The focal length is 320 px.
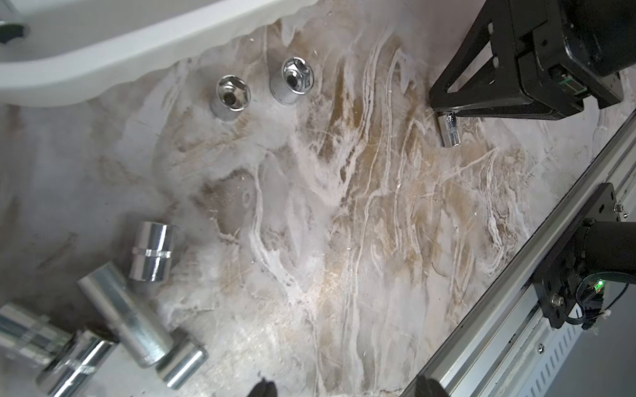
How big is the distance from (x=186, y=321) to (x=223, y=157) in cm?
8.3

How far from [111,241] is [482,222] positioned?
0.27 meters

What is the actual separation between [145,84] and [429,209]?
20.2 centimetres

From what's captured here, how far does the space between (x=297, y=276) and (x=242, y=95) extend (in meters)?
0.10

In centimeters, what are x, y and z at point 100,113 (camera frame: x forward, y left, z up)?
(16.0, 9.9, 3.6)

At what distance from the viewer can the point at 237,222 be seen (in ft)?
0.61

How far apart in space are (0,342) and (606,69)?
30.3 cm

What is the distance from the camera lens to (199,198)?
17.7 centimetres

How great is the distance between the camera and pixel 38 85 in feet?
0.32

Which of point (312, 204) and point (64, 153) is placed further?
point (312, 204)

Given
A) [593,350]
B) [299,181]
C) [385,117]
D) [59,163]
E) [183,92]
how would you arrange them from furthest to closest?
1. [593,350]
2. [385,117]
3. [299,181]
4. [183,92]
5. [59,163]

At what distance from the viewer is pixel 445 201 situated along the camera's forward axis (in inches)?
10.20

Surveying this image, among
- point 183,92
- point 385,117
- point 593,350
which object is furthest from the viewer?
point 593,350

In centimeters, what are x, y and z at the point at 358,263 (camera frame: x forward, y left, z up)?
(21.9, -2.9, -4.3)

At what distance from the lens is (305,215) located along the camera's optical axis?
0.20 meters

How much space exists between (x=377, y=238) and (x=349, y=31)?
135mm

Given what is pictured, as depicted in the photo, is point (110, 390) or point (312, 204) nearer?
point (110, 390)

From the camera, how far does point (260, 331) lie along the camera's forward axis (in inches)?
7.38

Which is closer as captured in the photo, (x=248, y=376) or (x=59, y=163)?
(x=59, y=163)

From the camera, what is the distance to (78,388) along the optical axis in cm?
14.0

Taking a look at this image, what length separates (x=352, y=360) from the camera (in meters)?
0.21

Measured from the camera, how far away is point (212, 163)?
0.18 meters

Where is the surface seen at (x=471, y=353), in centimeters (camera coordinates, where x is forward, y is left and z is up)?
(26.6, -13.7, -12.9)
